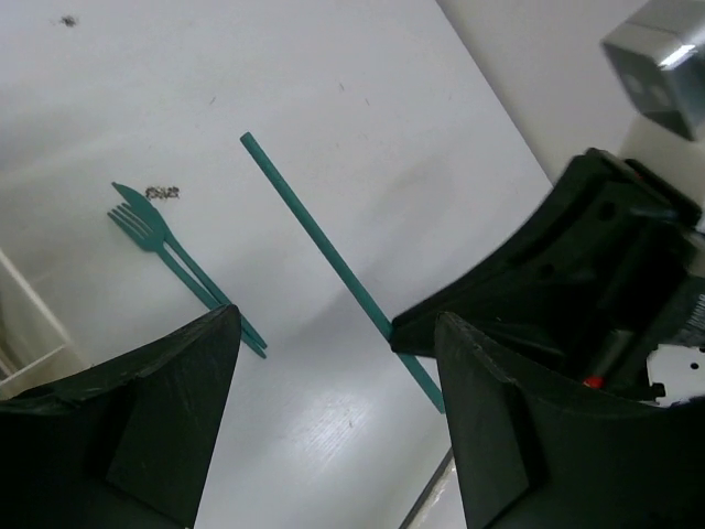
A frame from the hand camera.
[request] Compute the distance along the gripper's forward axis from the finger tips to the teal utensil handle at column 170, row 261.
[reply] ~15.2 cm
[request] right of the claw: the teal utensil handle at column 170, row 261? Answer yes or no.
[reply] no
